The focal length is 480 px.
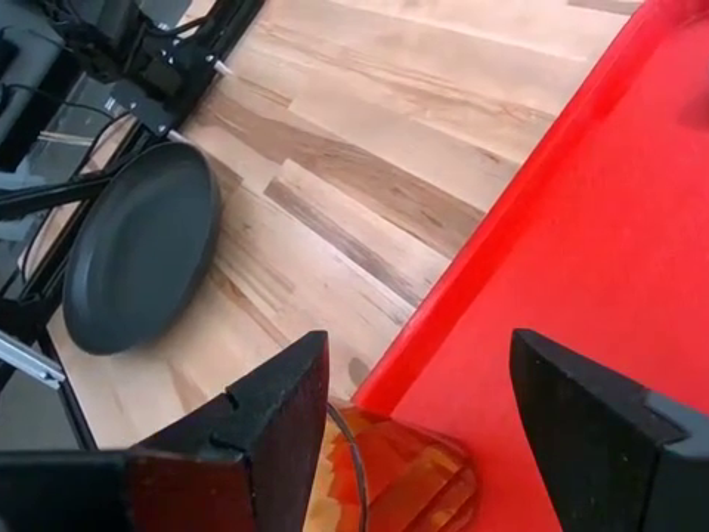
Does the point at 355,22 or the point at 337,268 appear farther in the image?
the point at 355,22

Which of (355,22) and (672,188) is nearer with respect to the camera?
(672,188)

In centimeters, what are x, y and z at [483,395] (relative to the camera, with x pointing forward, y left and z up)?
(31.1, -8.5, -8.5)

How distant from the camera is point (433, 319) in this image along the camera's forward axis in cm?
33.2

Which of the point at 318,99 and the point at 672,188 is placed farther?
the point at 318,99

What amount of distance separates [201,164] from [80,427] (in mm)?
324

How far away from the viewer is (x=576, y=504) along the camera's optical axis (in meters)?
0.076

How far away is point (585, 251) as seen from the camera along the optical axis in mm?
305

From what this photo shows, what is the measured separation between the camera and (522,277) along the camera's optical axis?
32.2cm

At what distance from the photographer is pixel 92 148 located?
2.552 ft

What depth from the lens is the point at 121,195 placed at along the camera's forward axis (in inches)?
24.86

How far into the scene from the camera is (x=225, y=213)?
1.754 ft

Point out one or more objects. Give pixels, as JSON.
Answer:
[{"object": "cup", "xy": [393, 473]}]

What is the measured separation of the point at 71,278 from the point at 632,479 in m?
0.667

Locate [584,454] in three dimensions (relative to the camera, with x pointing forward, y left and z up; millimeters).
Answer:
(73, -36, -30)

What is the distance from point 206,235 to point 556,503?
45.5 centimetres

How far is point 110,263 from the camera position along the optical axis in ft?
2.011

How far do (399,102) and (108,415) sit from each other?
17.53 inches
